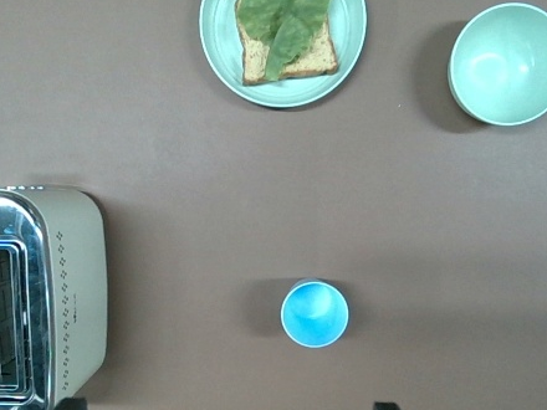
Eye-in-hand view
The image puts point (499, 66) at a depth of 60.9 centimetres.
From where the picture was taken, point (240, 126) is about 62.1 centimetres away.
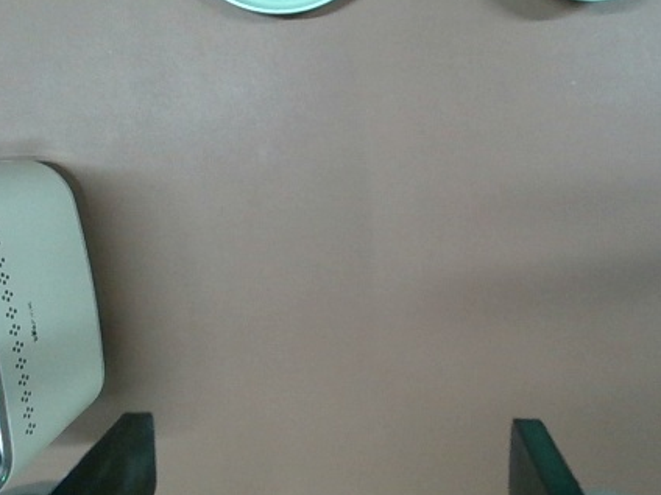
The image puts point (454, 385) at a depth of 60.2 centimetres.
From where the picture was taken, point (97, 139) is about 58.4 centimetres away.
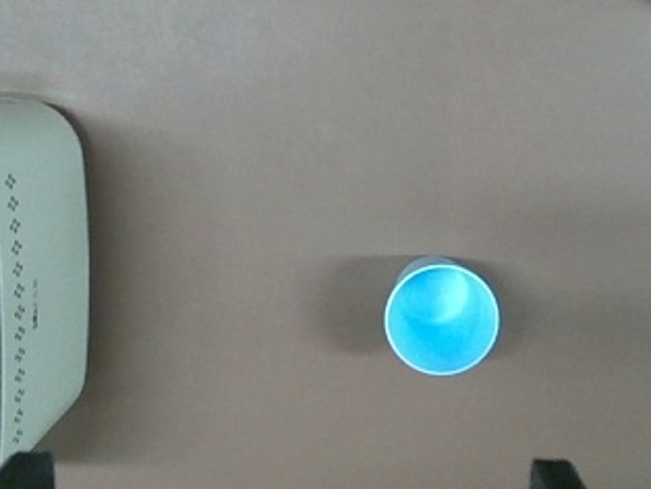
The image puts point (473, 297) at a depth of 59.2 centimetres.
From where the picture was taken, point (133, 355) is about 64.9 centimetres away.
